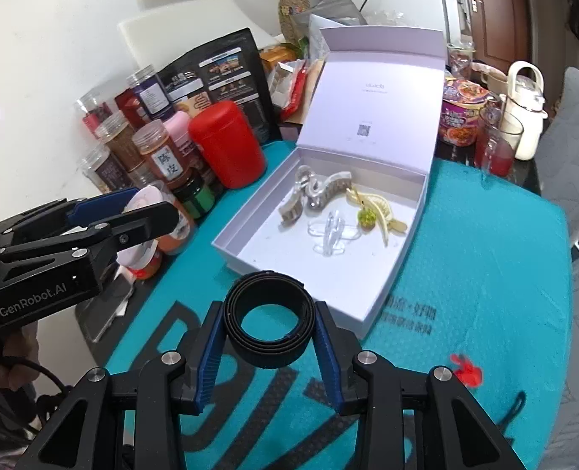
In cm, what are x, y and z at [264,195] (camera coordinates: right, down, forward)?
(-3.9, -6.0, 39.6)

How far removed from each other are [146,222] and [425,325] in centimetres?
29.0

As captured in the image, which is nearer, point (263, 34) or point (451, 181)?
point (451, 181)

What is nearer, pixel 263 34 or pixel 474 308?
pixel 474 308

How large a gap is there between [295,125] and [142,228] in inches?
17.32

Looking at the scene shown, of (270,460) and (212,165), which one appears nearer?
(270,460)

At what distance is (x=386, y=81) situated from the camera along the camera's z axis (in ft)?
1.148

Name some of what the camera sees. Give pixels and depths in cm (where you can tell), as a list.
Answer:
- box (241, 255)
- coiled black band roll (268, 323)
- white kettle (526, 112)
- small red clip (467, 371): 19.1 cm
- black strap (513, 409)

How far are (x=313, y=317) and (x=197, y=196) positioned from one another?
39.6cm

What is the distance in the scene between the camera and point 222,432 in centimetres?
23.1

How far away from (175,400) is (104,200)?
0.487 feet

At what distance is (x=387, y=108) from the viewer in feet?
1.137

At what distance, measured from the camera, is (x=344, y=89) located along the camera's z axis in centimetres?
38.8

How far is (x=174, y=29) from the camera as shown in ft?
1.385

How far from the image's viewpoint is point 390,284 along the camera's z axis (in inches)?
11.22

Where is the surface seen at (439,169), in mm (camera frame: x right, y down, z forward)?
(251, -109, 372)

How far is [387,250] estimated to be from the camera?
0.326 metres

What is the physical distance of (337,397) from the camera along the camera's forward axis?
0.207 ft
